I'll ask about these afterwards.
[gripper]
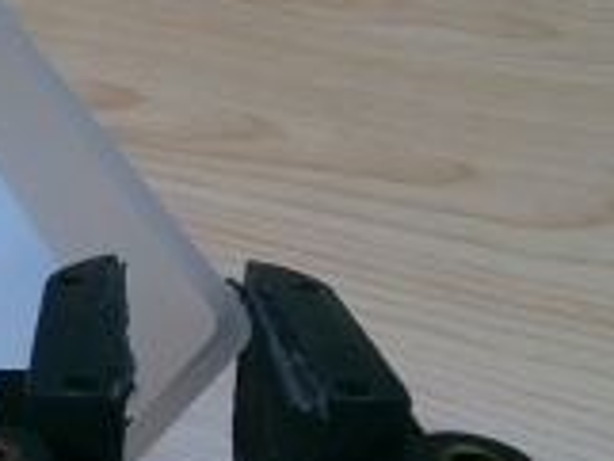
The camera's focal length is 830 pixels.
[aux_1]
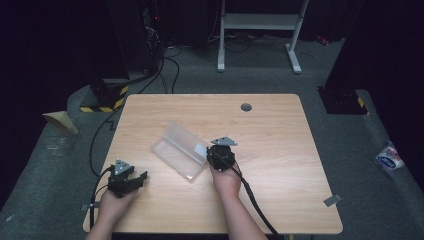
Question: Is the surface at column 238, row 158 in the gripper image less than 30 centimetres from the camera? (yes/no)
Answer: Yes

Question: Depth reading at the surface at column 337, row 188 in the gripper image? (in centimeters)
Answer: 20.2 centimetres

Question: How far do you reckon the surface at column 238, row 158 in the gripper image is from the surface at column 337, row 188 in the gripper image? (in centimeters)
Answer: 2.5 centimetres

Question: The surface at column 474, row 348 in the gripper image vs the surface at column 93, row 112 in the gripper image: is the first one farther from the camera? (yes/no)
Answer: No

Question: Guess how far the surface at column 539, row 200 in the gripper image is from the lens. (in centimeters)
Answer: 20.4 centimetres

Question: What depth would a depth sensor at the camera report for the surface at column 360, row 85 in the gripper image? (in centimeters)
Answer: 22.6 centimetres

